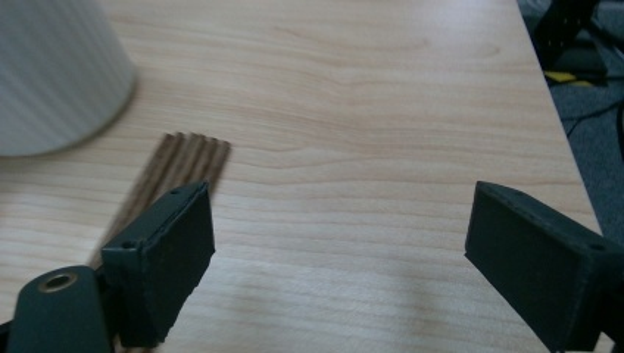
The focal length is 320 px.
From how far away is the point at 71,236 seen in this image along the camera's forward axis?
13.2cm

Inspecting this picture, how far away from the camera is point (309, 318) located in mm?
115

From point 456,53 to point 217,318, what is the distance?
7.59 inches

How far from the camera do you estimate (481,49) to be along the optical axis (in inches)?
7.71

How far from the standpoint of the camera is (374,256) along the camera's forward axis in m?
0.127

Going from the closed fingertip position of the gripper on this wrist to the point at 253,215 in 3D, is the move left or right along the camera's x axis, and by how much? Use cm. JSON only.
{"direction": "left", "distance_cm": 3.3}

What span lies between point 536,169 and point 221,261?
5.78 inches

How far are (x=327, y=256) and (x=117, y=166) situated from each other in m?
0.108

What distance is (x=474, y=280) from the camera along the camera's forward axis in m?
0.122

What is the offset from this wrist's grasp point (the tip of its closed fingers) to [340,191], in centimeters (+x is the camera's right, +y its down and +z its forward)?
(0.4, 0.0, 3.0)

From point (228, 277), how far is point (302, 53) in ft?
0.448

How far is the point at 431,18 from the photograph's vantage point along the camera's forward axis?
0.701 ft

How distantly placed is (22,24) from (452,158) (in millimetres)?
180

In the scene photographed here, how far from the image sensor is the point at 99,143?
0.520 ft

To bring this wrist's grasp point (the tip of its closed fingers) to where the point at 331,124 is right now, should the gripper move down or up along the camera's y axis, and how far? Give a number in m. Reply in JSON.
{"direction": "up", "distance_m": 0.033}

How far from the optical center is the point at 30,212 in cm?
13.8

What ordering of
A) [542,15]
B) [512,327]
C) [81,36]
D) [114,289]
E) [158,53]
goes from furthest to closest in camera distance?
[542,15], [158,53], [81,36], [512,327], [114,289]

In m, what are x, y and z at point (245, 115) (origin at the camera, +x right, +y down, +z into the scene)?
(-0.035, -0.032, 0.168)

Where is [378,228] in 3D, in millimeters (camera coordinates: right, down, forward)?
(28, 22, 133)

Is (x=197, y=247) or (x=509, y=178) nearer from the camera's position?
(x=197, y=247)

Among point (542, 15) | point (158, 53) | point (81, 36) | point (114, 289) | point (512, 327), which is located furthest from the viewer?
point (542, 15)

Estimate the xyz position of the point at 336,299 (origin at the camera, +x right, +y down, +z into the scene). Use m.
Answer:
(0.009, 0.046, 0.118)

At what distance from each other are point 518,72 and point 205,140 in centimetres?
18.0

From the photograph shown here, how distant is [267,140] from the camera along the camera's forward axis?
0.520ft

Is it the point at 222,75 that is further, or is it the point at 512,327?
the point at 222,75

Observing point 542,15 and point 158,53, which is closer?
point 158,53

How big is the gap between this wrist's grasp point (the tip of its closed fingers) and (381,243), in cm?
3.4
